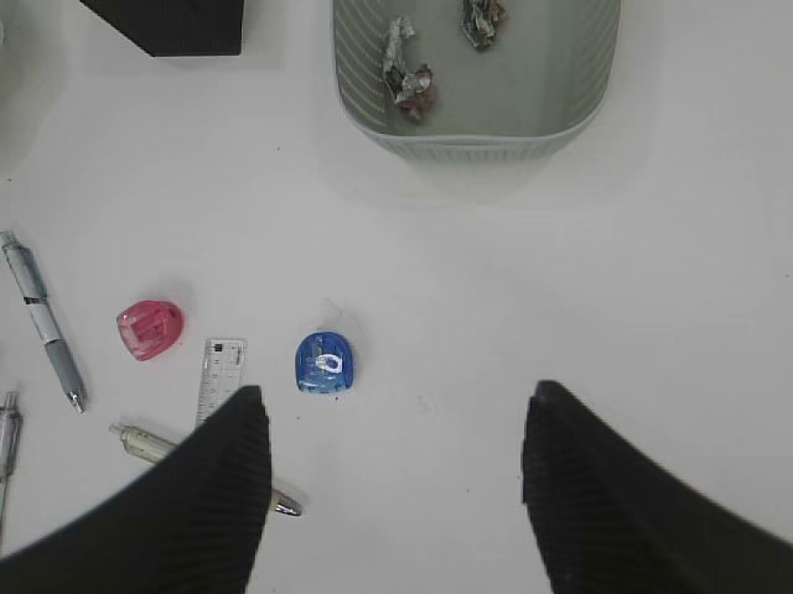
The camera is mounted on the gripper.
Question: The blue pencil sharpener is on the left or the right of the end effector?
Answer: My answer: left.

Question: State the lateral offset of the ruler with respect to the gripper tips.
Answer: From here, 11.4cm to the left.

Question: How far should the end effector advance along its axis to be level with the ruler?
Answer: About 27.2cm, forward only.

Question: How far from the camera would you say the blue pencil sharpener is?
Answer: Somewhere near 40.1cm.

